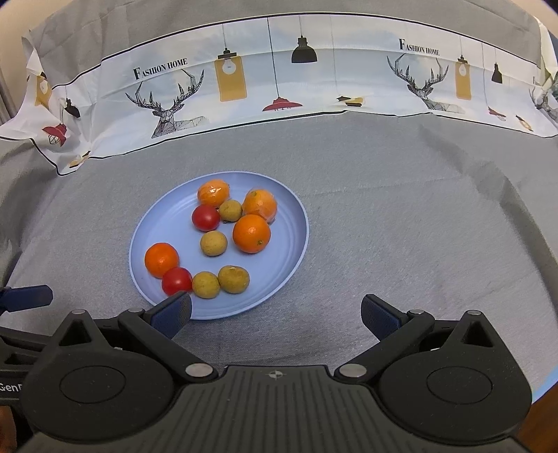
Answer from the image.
[INFO] the mandarin at (x=161, y=259) distance to camera: 244 mm
[INFO] z offset the surface at (x=294, y=91) from the cherry tomato at (x=176, y=281): 284 mm
[INFO] estimated depth of the blue plate at (x=289, y=244): 270 mm
[INFO] d(the mandarin at (x=161, y=259), the cherry tomato at (x=176, y=281)): 32 mm
